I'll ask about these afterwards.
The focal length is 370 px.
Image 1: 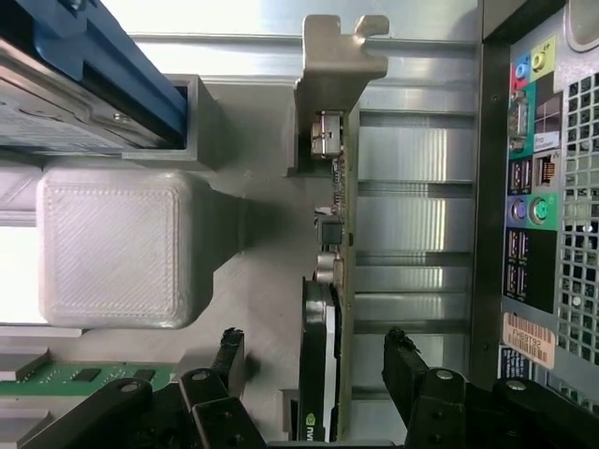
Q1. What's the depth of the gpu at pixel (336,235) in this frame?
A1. About 13.1 cm.

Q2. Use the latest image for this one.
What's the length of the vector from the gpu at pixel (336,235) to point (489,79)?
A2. About 13.4 cm.

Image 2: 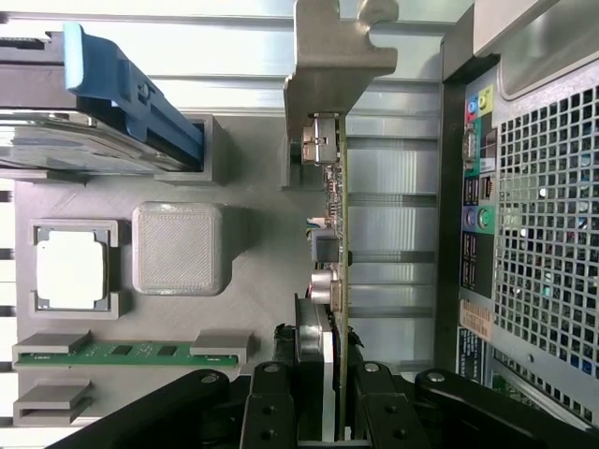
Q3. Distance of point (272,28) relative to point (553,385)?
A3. About 25.8 cm.

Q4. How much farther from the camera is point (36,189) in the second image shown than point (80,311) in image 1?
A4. 17.9 cm.

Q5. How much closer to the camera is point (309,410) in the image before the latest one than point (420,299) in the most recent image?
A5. 12.7 cm.

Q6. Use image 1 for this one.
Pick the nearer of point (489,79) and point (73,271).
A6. Point (73,271).

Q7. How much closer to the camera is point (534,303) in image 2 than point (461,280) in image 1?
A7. 4.1 cm.

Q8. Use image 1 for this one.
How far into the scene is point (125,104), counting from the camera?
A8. About 11.1 cm.

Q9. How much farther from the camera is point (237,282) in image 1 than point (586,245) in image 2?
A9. 6.4 cm.

